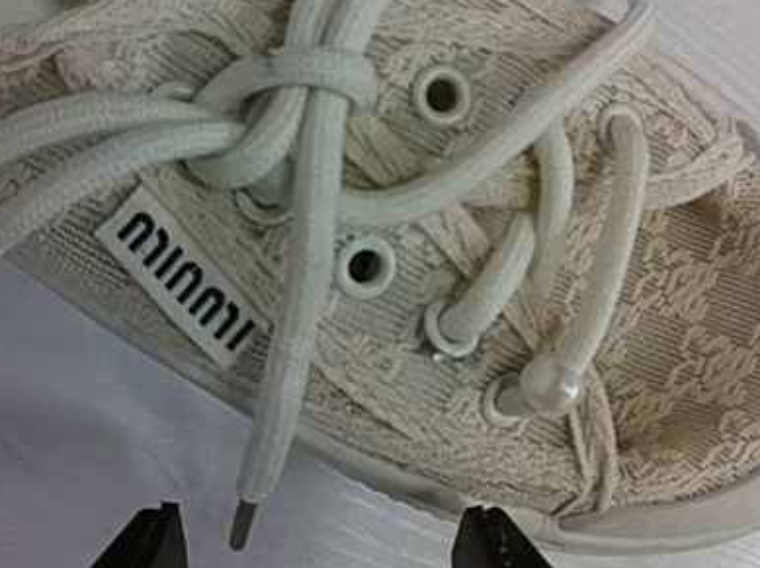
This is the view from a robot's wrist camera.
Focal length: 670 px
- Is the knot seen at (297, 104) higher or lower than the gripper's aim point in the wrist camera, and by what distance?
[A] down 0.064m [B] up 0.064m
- B
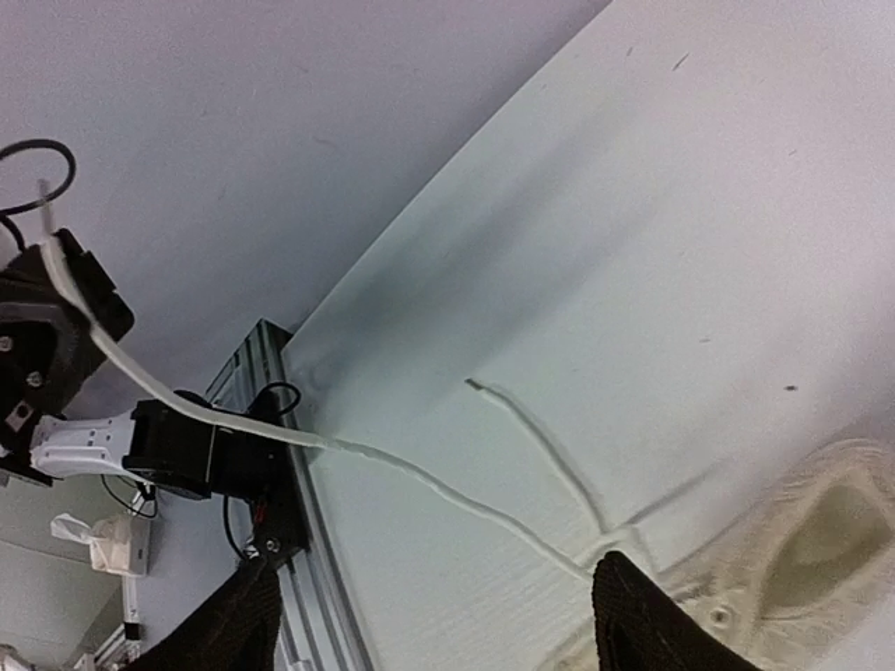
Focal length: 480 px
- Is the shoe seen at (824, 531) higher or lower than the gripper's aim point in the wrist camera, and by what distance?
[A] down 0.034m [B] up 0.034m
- A
